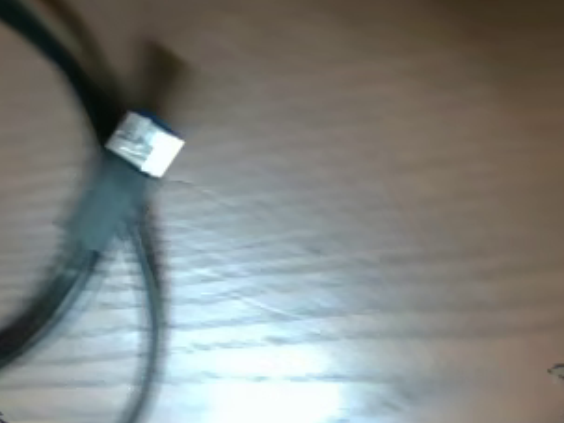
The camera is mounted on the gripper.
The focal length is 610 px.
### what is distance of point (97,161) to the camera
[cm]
17.1 cm.

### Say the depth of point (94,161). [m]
Estimated at 0.172 m.

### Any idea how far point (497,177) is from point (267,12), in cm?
Close to 8.1 cm.

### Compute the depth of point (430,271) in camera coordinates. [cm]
The camera is 18.6 cm from point (430,271).

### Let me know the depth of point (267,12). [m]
0.162 m from the camera.

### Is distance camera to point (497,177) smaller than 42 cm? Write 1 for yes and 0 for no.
1

